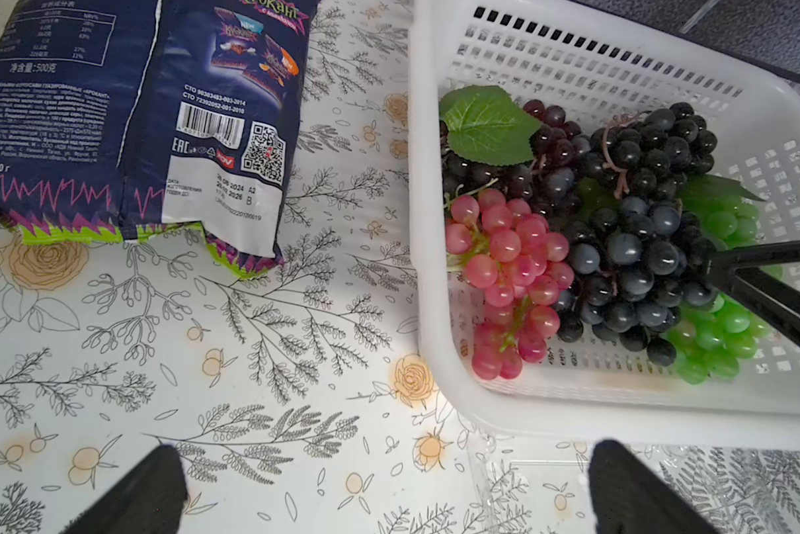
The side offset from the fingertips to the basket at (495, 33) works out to 8 cm right.
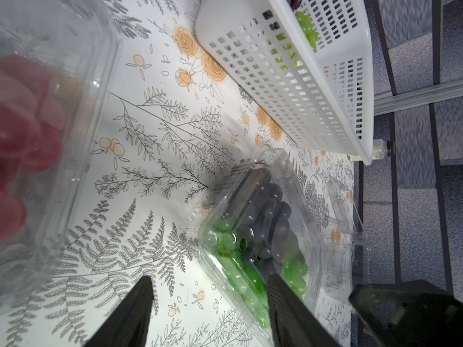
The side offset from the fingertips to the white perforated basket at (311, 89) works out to 10 cm right.
